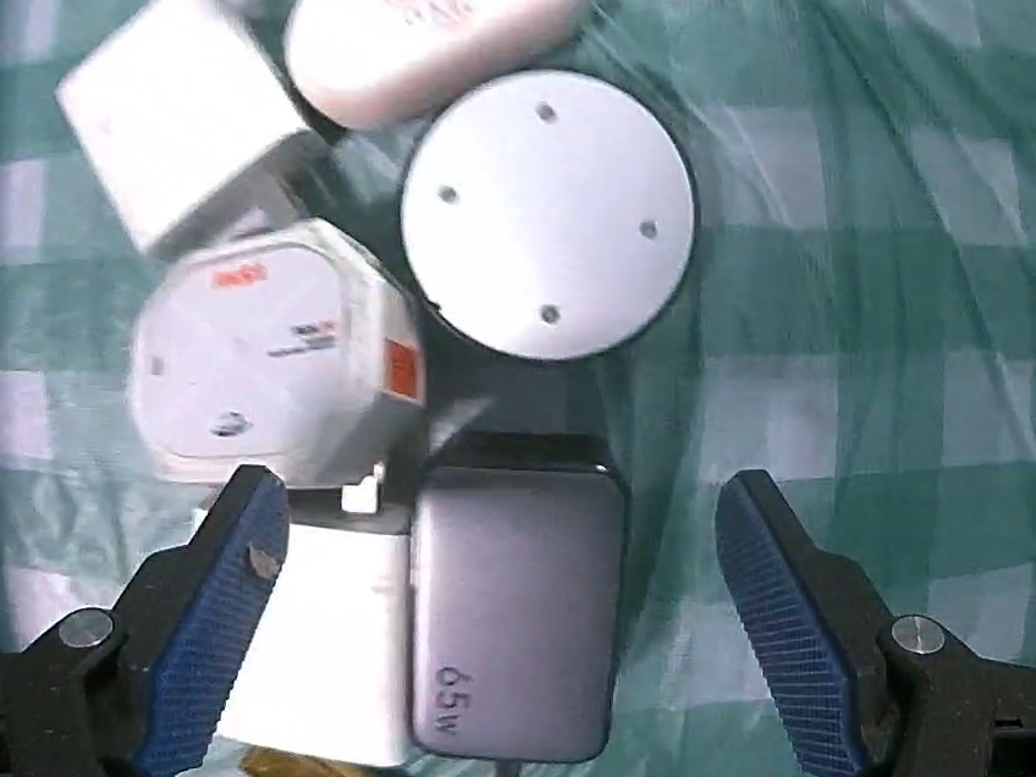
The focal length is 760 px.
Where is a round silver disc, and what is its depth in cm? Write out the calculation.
Position in the image: (550, 215)
Edge pixels: (401, 216), (699, 216)
Size in the image = 699 - 401 = 298 px
Real size: about 5.8 cm
Depth = focal length * real size / size in the image = 760 * 5.8 / 298 = 14.8 cm
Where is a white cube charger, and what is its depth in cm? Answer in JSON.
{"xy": [183, 111], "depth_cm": 15.3}
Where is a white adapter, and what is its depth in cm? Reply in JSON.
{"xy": [336, 637], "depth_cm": 14.4}
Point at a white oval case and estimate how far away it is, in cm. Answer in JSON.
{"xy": [446, 7], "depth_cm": 15.0}
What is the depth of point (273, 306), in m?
0.15
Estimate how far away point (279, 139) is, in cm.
15.3
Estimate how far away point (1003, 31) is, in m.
0.17
